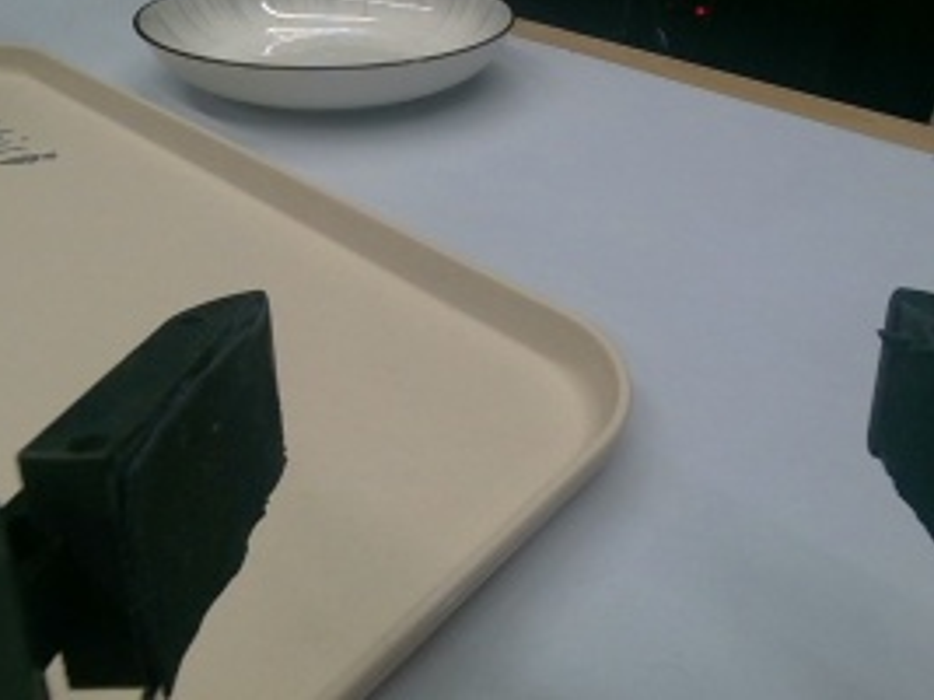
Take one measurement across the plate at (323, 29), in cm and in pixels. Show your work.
Physical size ~ 16.5 cm
Edges: (134, 24), (493, 53)
Size in pixels = sqrt((493 - 134)**2 + (53 - 24)**2) = 360 px
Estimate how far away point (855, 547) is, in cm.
15.9
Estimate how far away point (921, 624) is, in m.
0.145
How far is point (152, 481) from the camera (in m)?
0.064
